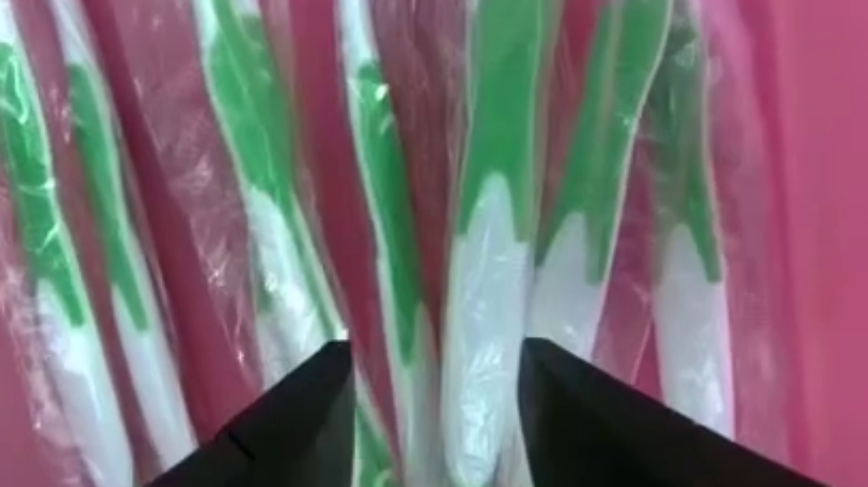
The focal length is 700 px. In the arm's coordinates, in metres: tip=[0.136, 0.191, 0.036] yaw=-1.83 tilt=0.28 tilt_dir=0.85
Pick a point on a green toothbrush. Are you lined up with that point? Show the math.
Green toothbrush: pixel (509, 16)
Spot straight below the gripper: (469, 335)
Gap right in the picture ≈ 0.005 m
Gap up in the picture ≈ 0.055 m
Picture right, in the arm's axes = (cos(yaw), sin(yaw)) = (cos(-1.83), sin(-1.83)) = (-0.256, -0.967)
Picture up, in the arm's axes = (-sin(yaw), cos(yaw)) = (0.967, -0.256)
Move = gap right × picture right + gap up × picture up = 0.005 × (-0.256, -0.967) + 0.055 × (0.967, -0.256) = (0.052, -0.019) m
New position = tip + move = (0.136, 0.191) + (0.052, -0.019) = (0.188, 0.172) m
Distance to move = √(0.052² + (-0.019)²) = 0.055 m
Lined up (within 0.02 m)? 0.055 ≥ 0.02, so no
